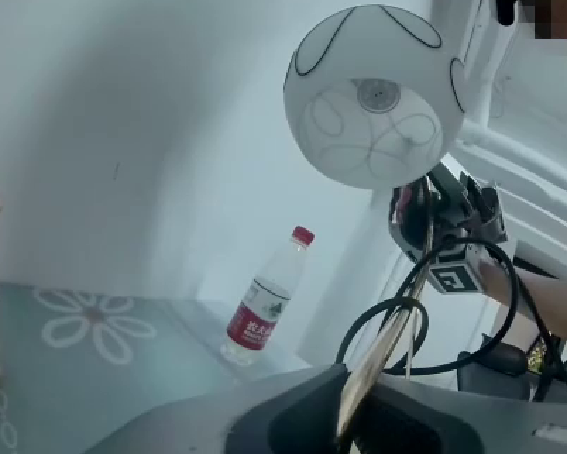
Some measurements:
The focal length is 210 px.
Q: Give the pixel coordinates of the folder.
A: not in the image
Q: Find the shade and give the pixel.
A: column 373, row 99
